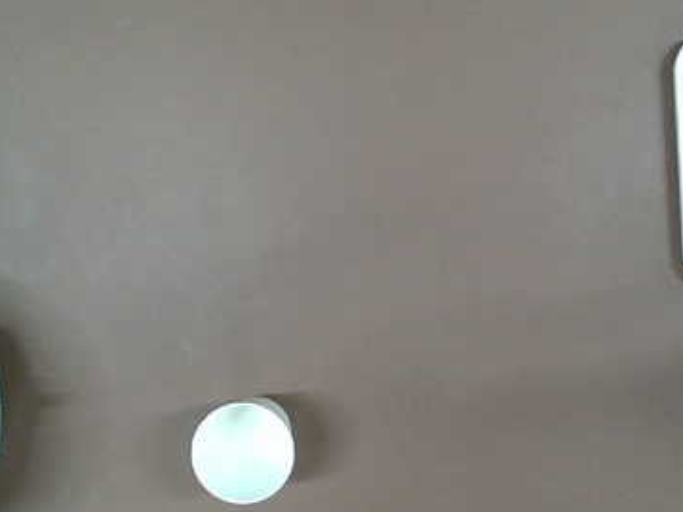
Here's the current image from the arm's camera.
Estimate the true distance between the spot at pixel (600, 488) and the spot at pixel (533, 303). Report lengths in mm.

About 175 mm

Estimate the camera's range to the spot at pixel (653, 328). Report lengths in mm.

About 628 mm

Please report the distance between the lens and the spot at pixel (533, 303). Report lengths in mm.

About 631 mm

what is distance of the spot at pixel (212, 195) to the camera
Report lengths in mm.

About 638 mm

Judging from the image, how far is the spot at pixel (371, 292) from the spot at pixel (80, 103)? Report lengths in mm.

About 291 mm

How far off is the spot at pixel (623, 210) from whoever took this picture? Report lengths in mm.

About 630 mm

Give me the range from the camera to the spot at pixel (371, 292). Report lengths in mm.

About 634 mm

Is the spot at pixel (600, 488) out past 400 mm from the camera? Yes or no?

Yes

